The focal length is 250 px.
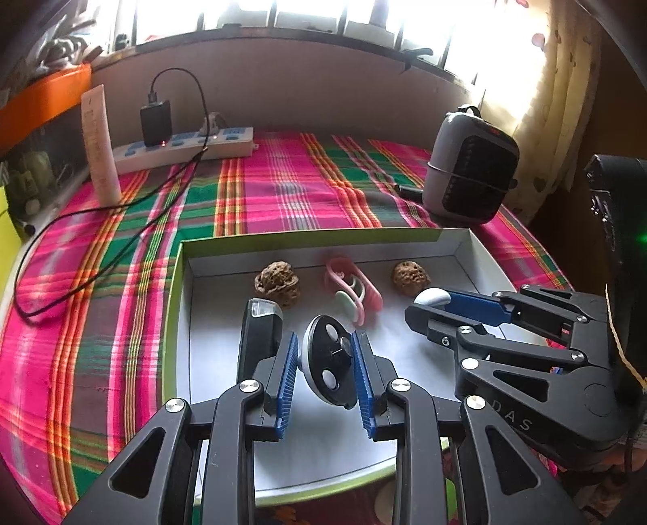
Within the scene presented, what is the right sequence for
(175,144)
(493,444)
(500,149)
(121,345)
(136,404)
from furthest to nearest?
(175,144) > (500,149) > (121,345) > (136,404) > (493,444)

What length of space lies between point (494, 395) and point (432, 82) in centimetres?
65.0

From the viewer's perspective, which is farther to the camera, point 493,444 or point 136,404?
point 136,404

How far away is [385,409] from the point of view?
0.071 metres

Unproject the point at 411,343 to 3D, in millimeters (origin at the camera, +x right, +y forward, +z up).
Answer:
(59, 156, -46)

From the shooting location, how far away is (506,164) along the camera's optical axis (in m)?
0.210

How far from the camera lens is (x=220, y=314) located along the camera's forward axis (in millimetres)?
148

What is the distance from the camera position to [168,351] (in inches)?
3.76

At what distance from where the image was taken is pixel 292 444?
0.105 metres

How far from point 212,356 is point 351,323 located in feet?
0.292

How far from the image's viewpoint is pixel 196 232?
0.193 metres

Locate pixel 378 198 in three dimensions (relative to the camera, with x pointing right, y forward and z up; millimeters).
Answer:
(62, 269, 85)

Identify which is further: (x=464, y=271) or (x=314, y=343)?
(x=464, y=271)

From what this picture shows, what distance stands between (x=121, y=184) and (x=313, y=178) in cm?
26.7

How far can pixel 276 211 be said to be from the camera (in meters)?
0.227

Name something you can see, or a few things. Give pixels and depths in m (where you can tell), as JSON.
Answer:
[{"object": "wrinkled brown walnut", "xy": [278, 283], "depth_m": 0.139}, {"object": "clear cap", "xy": [265, 309]}, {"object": "black charger", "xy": [156, 121], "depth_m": 0.246}, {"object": "white tube", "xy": [99, 145]}, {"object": "pink-and-mint plastic clip", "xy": [353, 289], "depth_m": 0.161}, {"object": "small white rounded knob", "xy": [432, 297], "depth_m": 0.147}]

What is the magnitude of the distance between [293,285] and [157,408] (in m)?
0.110

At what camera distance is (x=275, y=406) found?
7.1 centimetres
